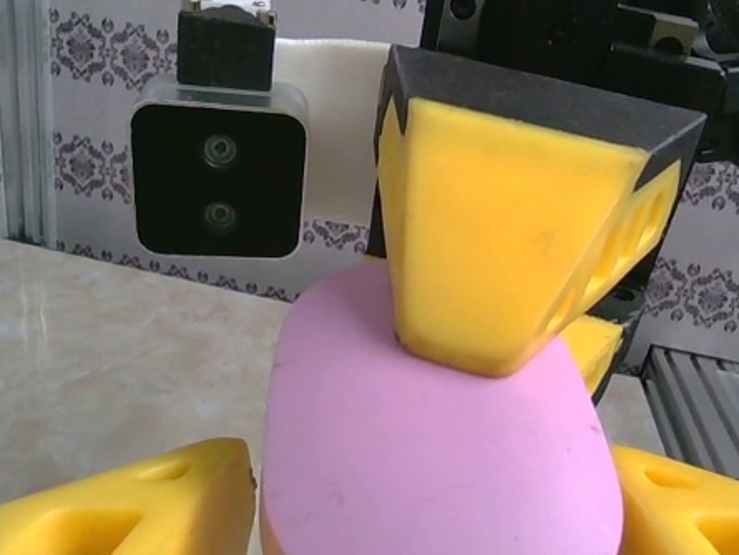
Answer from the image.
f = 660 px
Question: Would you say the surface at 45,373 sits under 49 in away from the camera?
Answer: yes

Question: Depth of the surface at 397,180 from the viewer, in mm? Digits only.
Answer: 95

